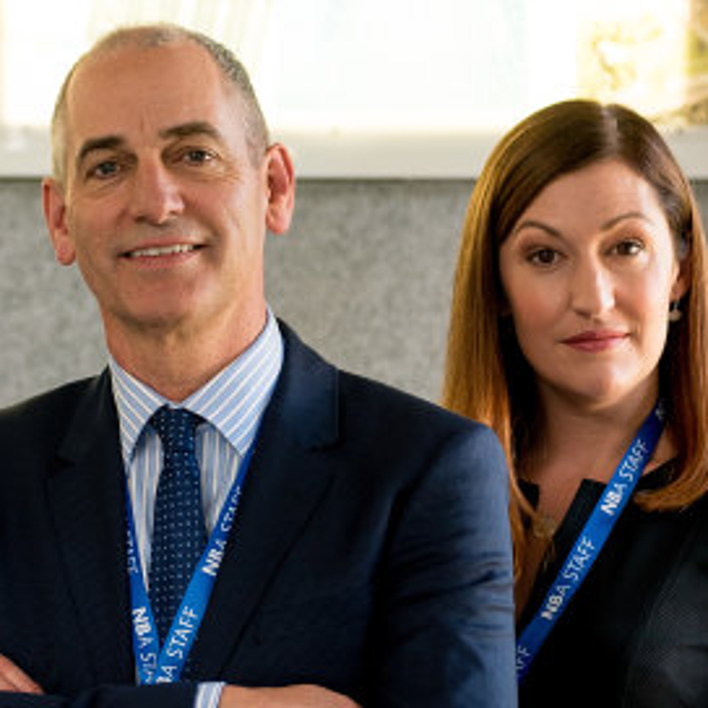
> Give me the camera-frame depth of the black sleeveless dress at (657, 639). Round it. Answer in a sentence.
Along the camera's viewing axis, the black sleeveless dress at (657, 639) is 7 feet out.
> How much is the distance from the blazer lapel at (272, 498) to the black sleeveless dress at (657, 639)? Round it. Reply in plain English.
Straight-line distance, the blazer lapel at (272, 498) to the black sleeveless dress at (657, 639): 1 foot.
